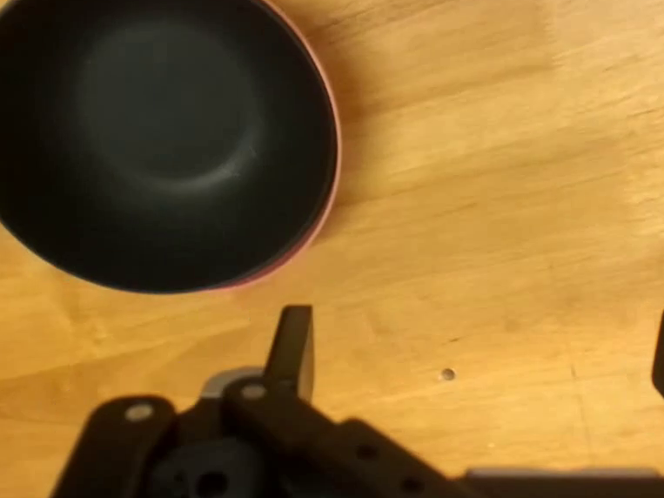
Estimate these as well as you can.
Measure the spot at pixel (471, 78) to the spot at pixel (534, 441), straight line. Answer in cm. I get 25.7 centimetres.
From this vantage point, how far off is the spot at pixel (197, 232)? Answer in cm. Its depth is about 39.1 centimetres.
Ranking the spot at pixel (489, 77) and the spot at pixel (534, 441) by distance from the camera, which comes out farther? the spot at pixel (534, 441)
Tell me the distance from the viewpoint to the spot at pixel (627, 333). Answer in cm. It's roughly 39.9 centimetres from the lens.
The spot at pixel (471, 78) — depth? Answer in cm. 35.8 centimetres.
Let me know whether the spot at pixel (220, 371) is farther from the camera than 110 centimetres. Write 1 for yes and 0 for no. 0
